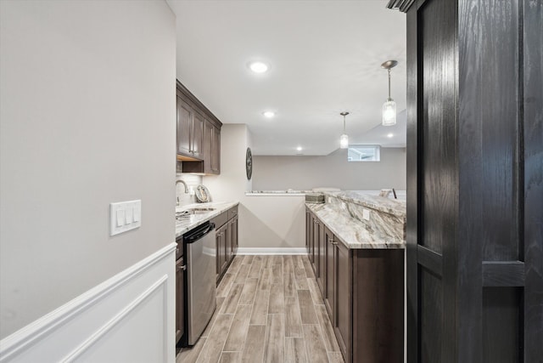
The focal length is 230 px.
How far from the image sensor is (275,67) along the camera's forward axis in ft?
6.93

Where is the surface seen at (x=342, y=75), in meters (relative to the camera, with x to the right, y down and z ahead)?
(0.69, -1.03, 2.27)

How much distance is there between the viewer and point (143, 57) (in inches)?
43.7

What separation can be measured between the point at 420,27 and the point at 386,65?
44.6 inches

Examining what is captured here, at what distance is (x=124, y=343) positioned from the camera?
0.95 meters

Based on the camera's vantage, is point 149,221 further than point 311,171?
No

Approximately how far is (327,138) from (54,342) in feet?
18.4

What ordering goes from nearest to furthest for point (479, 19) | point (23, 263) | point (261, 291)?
point (23, 263)
point (479, 19)
point (261, 291)

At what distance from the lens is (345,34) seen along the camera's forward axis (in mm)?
1644

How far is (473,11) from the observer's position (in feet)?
2.59

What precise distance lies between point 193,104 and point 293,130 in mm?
2362

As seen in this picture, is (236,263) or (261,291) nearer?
(261,291)

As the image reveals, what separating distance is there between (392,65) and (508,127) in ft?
5.05

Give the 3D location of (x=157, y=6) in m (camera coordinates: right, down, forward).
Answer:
(-0.61, -0.94, 1.25)

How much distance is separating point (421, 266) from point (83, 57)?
5.06 feet

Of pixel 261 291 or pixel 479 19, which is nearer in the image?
pixel 479 19

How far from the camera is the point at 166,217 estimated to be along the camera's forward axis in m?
1.34

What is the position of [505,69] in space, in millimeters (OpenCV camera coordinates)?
(804, -385, 799)

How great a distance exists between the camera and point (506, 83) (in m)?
0.80

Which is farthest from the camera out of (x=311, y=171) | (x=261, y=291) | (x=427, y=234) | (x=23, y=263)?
(x=311, y=171)

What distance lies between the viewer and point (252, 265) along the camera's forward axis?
3.64 meters

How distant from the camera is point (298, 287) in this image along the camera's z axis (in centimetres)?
282

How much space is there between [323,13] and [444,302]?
163cm
